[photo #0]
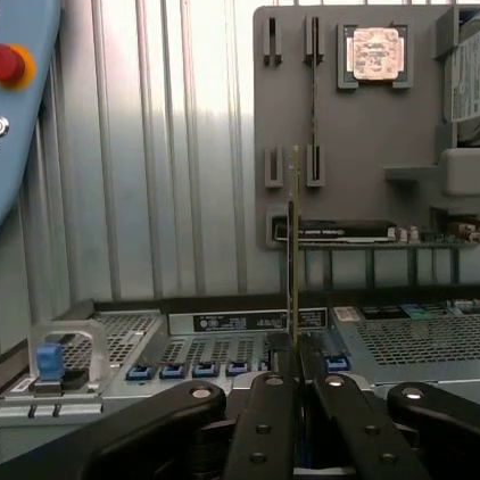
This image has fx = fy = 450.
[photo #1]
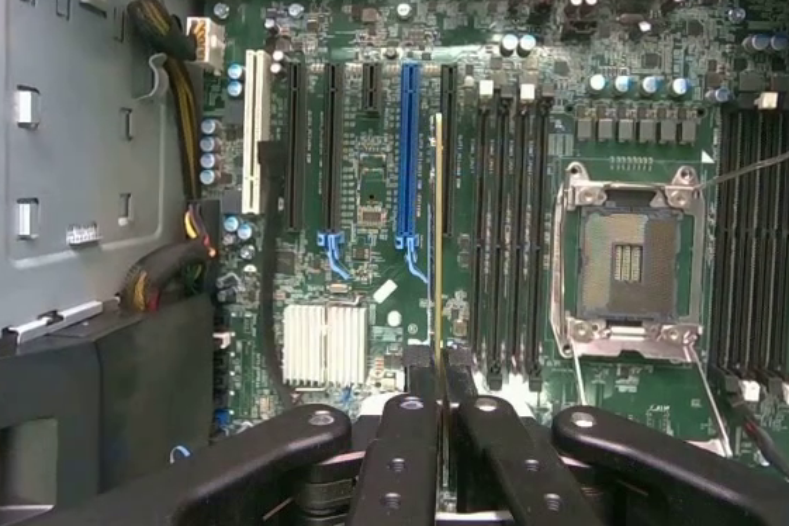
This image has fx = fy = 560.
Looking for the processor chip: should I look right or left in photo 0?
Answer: Right
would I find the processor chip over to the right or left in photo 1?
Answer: Right
